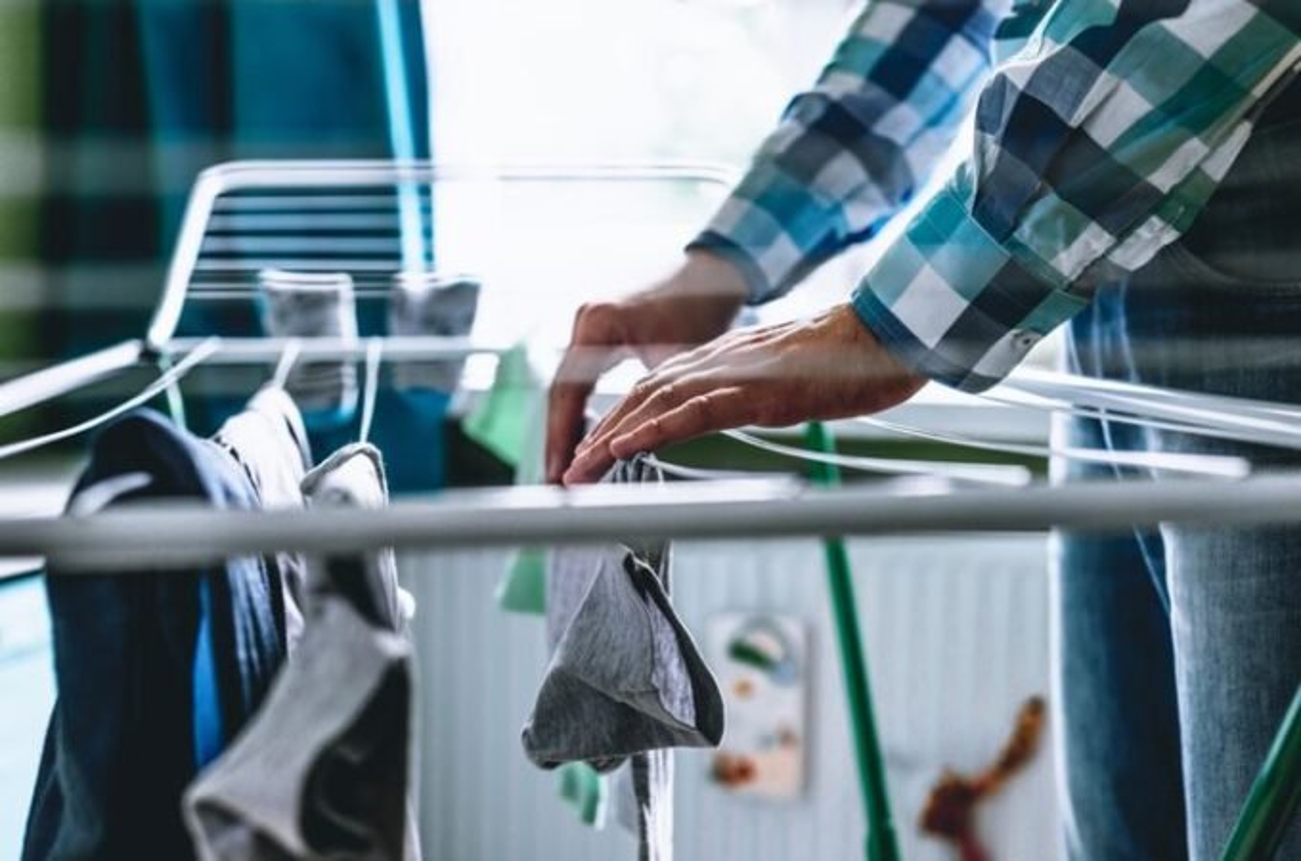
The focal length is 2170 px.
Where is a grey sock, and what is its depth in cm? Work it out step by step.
Position in the image: (307, 322)
Edge pixels: (297, 272), (335, 416)
Size in the image = sqrt((335 - 297)^2 + (416 - 272)^2) = 149 px
Physical size ≈ 14.0 cm
Distance from the camera = focal length * physical size / size in the image = 2170 * 14.0 / 149 = 203.9 cm
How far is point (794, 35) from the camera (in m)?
2.78
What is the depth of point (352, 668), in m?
1.16
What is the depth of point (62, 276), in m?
2.78
